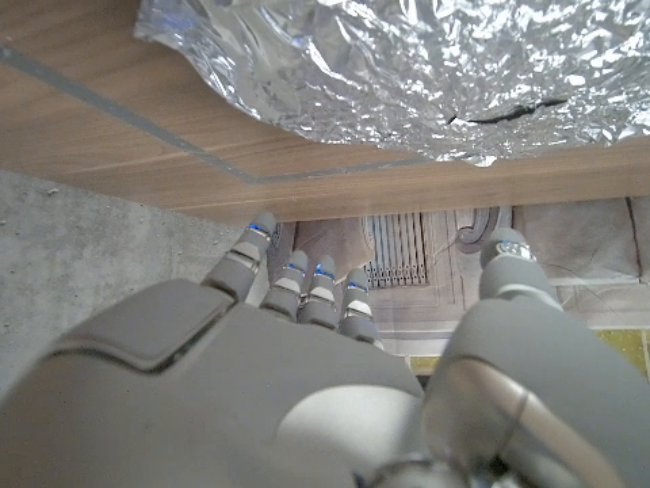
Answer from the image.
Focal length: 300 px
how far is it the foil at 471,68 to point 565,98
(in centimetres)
7.2 centimetres
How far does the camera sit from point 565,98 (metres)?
0.166 metres
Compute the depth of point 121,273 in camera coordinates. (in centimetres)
44.4 centimetres
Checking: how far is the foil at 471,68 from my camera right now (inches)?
5.6 inches
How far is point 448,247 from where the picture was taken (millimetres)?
536 millimetres
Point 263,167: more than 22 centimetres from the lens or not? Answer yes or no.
yes
